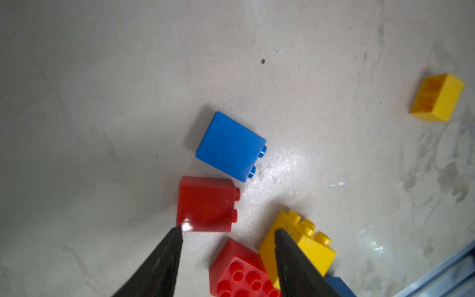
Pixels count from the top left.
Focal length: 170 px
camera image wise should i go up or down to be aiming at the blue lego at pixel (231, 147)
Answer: Direction: up.
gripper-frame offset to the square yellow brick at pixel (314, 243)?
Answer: I'd say 5.6 centimetres to the right, 1.6 centimetres down and 0.8 centimetres forward.
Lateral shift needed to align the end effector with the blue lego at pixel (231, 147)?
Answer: Close to 0.2 centimetres to the right.
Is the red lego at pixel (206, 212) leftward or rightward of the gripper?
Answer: Left, no doubt.
